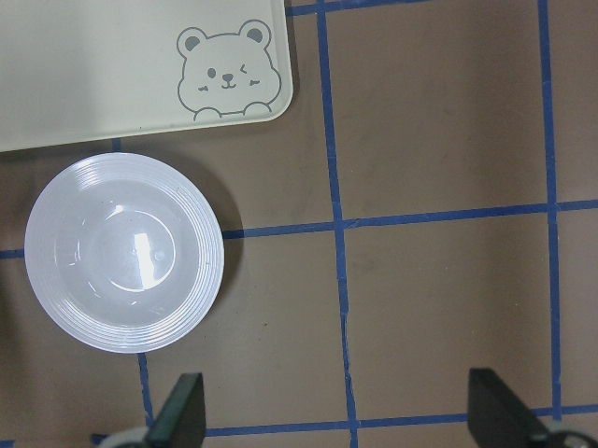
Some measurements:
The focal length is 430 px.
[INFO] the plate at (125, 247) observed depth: 50.3 centimeters
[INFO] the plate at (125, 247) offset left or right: Left: 21.6 centimeters
